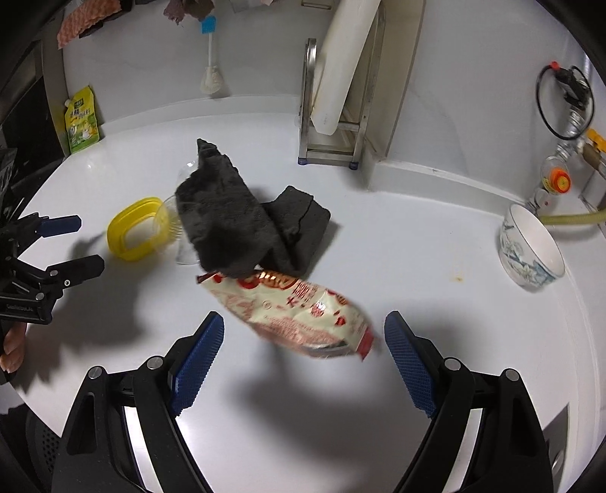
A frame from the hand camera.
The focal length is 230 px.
(1) Which of these is closer to the viewer: pixel 181,90 or the crinkled snack wrapper at 292,315?
Solution: the crinkled snack wrapper at 292,315
(2) Ranking pixel 161,148 and pixel 449,355 by distance from the camera, which comes out farther?
Solution: pixel 161,148
(3) Find the distance between pixel 449,355 and the fuzzy grey cloth at 230,223. In meters, please.
Solution: 0.195 m
(4) Depth to the fuzzy grey cloth at 230,223, please. In meters, please.
Solution: 0.141 m
(5) Relative to pixel 264,276, how far back does pixel 483,156 sit in meters?
Solution: 0.073 m
(6) Camera distance of pixel 294,381 in meters?
Solution: 0.140 m
(7) Estimate how far from the lens pixel 269,272 is. In meters, please.
Solution: 0.151 m
